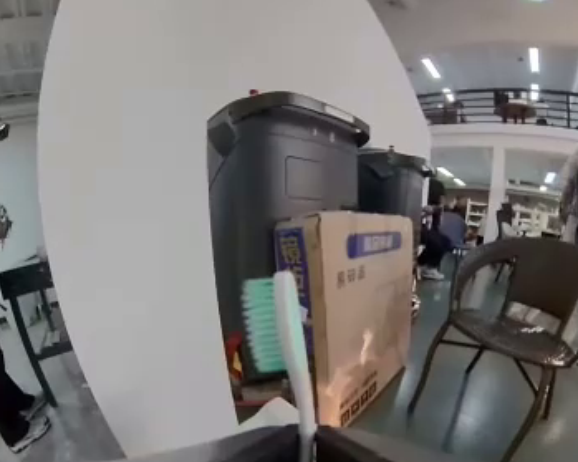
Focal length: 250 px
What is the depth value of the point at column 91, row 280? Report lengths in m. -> 0.29m
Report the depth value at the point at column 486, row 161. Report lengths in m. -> 4.62m
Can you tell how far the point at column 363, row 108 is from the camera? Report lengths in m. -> 2.09m
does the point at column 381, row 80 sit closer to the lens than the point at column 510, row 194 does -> yes
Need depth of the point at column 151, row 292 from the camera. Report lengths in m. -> 0.35m
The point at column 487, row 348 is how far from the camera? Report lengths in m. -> 0.49m
